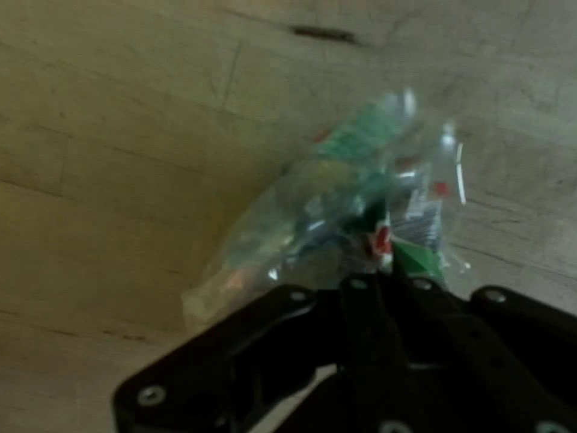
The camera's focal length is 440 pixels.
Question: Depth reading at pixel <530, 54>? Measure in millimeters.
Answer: The camera is 147 millimeters from pixel <530, 54>.

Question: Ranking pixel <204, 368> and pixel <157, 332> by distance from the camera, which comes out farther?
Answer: Pixel <157, 332>, by depth.

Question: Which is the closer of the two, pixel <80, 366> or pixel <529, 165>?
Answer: Closer: pixel <529, 165>

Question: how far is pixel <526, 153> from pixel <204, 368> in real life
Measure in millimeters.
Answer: It's about 134 millimeters.

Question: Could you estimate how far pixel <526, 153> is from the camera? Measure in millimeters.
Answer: I'd estimate 159 millimeters.

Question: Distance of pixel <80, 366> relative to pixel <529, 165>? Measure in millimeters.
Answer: 197 millimeters or so.

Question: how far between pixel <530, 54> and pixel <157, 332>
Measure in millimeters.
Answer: Roughly 172 millimeters in a straight line.

